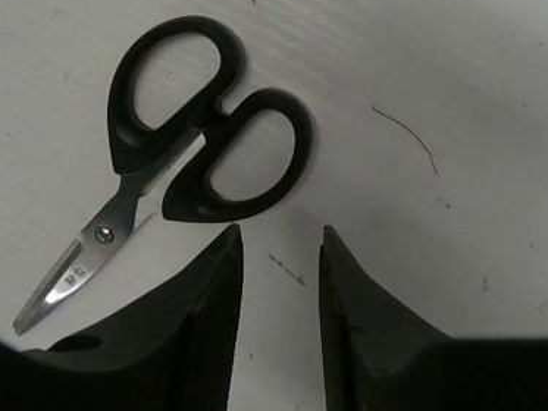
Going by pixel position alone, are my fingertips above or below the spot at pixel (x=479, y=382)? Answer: above
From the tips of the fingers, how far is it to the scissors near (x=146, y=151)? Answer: ~0.062 m
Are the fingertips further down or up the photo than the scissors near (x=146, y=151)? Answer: down
